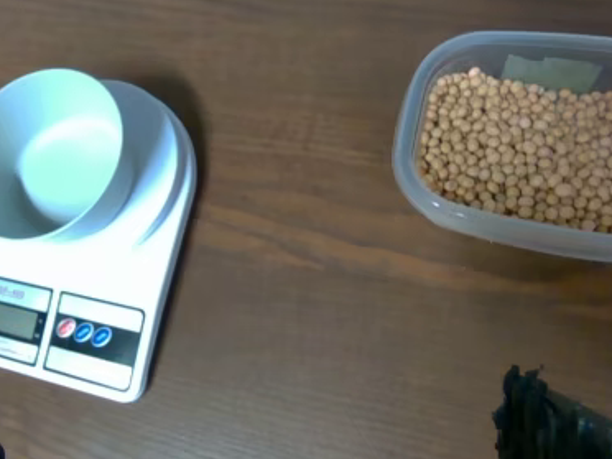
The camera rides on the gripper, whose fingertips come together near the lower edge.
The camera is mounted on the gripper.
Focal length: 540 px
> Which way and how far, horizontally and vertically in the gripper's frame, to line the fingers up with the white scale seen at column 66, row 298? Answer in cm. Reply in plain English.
In the gripper's own frame, pointing the fingers straight at the white scale seen at column 66, row 298 calls for a shift of 11.7 cm left and 11.6 cm down.
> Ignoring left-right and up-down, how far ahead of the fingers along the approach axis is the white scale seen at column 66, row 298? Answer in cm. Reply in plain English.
To be level with the white scale seen at column 66, row 298, the gripper must still advance 25.3 cm.
